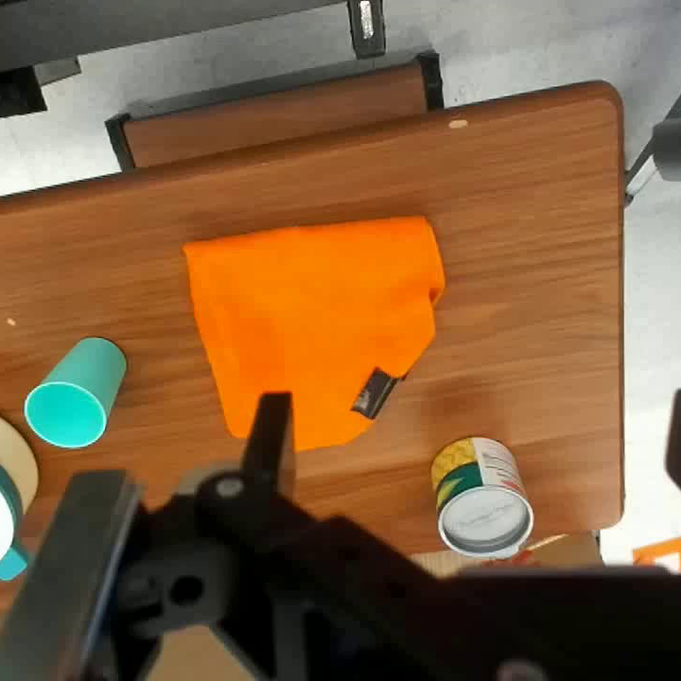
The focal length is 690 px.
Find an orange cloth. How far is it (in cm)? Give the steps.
Position in the image: (314, 322)
Edge pixels: (205, 353), (434, 318)
Apparent size = √((434 − 205)² + (353 − 318)²) = 232 px
True size ≈ 15.7 cm
Distance from the camera = focal length × true size / apparent size = 690 × 15.7 / 232 = 46.7 cm
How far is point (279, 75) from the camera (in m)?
1.094
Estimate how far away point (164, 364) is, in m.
0.491
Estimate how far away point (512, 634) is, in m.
0.074
